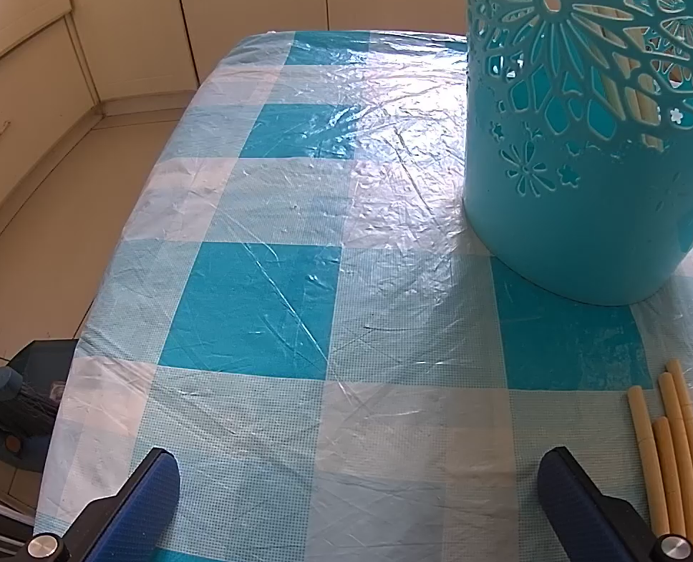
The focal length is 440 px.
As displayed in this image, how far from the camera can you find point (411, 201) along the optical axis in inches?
7.10

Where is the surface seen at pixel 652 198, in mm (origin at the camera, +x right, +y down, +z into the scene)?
(85, -26, 101)

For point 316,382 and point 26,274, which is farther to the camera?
point 26,274

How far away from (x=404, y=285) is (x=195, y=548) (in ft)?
0.35

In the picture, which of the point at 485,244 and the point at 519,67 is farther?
the point at 485,244

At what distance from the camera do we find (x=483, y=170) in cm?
14.6

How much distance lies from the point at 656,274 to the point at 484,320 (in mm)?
69

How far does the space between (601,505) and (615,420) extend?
51 mm

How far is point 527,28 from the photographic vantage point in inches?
3.65

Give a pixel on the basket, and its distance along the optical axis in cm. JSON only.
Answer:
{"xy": [633, 101], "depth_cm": 8.3}

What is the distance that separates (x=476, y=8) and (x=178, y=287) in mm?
137

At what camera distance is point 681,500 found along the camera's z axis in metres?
0.09

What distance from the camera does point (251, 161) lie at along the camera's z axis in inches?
7.96

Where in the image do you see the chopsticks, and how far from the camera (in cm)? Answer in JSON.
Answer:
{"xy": [676, 473], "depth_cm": 9.6}

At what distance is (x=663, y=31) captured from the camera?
6.5cm

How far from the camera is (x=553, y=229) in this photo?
0.13 metres

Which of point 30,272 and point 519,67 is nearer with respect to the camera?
point 519,67

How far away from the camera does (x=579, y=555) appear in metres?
0.07

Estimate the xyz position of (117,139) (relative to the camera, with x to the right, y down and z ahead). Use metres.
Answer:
(-0.652, -0.419, 1.096)
